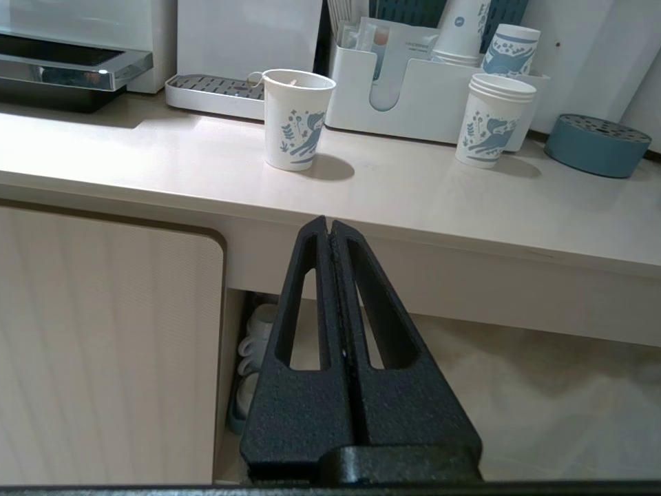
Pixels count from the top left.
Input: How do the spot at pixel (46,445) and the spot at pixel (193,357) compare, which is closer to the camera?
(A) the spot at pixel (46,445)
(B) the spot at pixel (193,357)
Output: B
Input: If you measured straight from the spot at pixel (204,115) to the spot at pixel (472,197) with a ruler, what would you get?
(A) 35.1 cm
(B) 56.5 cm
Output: A
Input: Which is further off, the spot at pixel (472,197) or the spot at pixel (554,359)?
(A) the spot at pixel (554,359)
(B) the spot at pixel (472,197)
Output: A
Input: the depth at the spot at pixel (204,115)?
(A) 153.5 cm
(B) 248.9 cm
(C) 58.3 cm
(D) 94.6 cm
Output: C
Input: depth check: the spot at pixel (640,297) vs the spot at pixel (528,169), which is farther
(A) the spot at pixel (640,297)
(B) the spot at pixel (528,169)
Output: B
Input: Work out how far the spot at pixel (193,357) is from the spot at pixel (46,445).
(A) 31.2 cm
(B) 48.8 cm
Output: A
